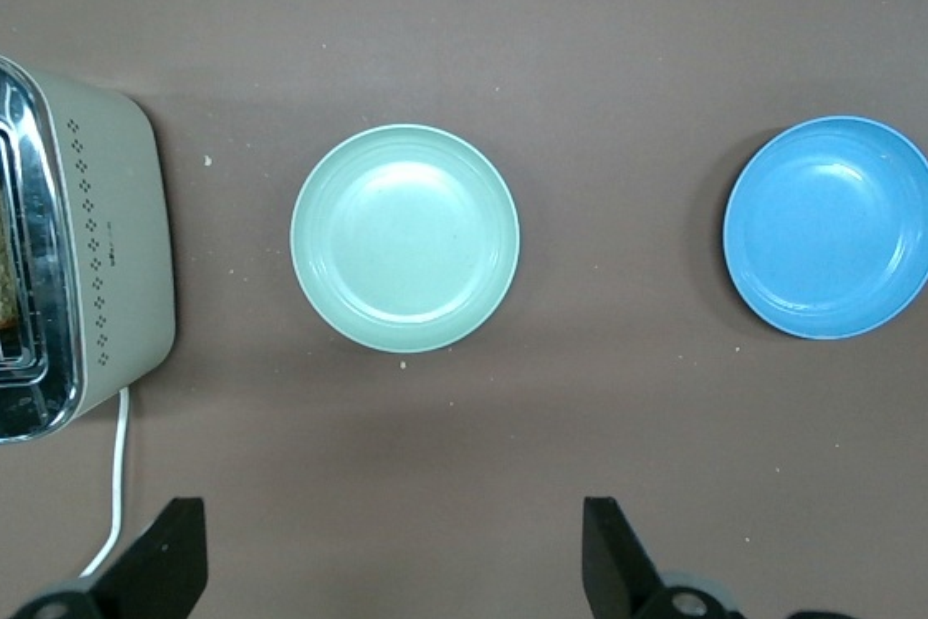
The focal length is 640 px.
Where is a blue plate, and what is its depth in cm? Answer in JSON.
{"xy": [832, 227], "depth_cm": 57.1}
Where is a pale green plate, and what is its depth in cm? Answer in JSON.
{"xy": [402, 237], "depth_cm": 57.0}
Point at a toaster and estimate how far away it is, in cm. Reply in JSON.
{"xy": [110, 254], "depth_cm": 44.9}
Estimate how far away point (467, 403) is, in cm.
59.7
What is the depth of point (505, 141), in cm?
56.8
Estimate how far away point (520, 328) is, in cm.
58.9
